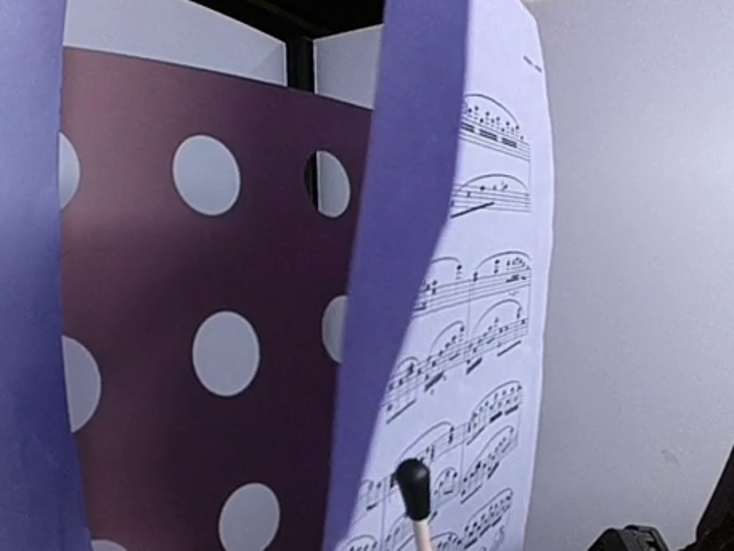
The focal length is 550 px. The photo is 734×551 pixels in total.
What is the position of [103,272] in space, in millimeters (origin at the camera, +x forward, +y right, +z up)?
(102, -53, 1)

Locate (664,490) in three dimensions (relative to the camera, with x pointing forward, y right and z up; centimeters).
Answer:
(57.6, 37.1, -25.4)

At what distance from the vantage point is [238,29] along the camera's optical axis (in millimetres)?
653

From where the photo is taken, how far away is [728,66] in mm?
513

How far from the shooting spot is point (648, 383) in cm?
58.7

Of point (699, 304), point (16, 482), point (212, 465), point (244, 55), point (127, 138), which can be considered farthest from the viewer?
point (244, 55)

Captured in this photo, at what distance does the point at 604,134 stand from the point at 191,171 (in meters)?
0.587

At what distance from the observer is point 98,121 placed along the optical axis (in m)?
0.100

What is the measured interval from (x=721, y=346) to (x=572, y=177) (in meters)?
0.264

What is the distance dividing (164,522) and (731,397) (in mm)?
641

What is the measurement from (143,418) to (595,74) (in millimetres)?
637

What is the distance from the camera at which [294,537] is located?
0.150m

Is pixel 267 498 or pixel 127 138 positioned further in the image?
pixel 267 498

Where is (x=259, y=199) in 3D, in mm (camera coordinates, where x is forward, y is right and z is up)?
(140, -28, 20)

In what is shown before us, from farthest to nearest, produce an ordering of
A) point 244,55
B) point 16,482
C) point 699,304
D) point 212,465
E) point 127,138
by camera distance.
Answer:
point 244,55 → point 699,304 → point 212,465 → point 127,138 → point 16,482

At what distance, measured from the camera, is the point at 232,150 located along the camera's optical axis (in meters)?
0.131

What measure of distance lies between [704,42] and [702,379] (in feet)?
1.264

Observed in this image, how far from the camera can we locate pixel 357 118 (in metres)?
0.169

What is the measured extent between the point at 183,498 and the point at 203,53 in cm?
59.2

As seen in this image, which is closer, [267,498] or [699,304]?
[267,498]

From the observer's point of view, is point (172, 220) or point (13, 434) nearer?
point (13, 434)

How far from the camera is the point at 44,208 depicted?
0.284ft

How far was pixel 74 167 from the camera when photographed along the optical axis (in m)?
0.096
